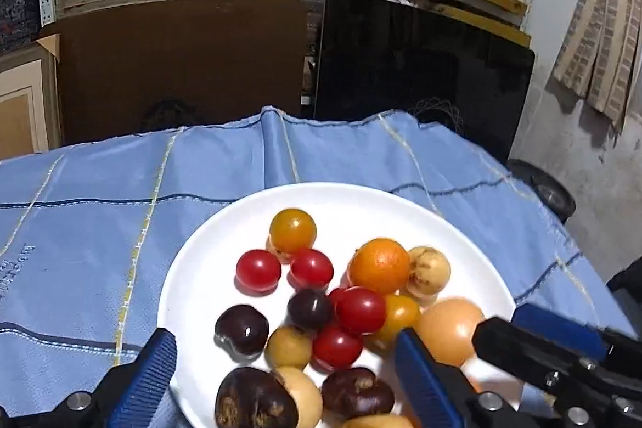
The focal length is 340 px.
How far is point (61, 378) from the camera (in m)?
0.181
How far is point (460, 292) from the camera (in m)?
0.253
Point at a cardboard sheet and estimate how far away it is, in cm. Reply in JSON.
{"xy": [179, 66], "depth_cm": 93.9}
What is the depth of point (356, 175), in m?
0.373
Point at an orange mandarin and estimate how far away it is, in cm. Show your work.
Pixel: (379, 265)
Edges: (352, 256), (409, 274)
Apparent size = sqrt((409 - 352)^2 + (274 - 256)^2) = 60 px
Actual size ≈ 4.2 cm
Depth = focal length * actual size / apparent size = 340 * 4.2 / 60 = 23.8 cm
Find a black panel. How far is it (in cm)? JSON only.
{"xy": [421, 66], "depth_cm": 98.9}
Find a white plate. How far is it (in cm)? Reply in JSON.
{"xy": [201, 269], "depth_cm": 23.3}
